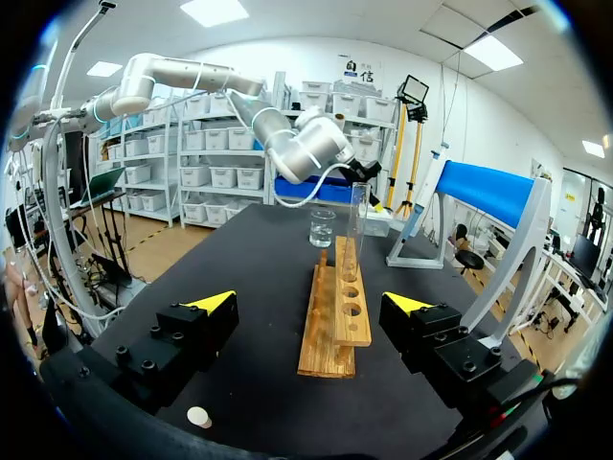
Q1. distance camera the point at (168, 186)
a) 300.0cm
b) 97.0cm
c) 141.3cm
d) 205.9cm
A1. d

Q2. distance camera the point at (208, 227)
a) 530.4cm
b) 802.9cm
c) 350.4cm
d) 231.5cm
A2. d

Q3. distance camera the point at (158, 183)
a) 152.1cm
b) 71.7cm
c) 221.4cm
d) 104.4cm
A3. c

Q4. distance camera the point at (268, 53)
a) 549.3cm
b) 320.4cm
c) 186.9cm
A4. c

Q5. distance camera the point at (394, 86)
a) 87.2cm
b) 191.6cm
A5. b

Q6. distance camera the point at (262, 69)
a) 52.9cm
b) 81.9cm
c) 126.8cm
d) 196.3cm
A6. d

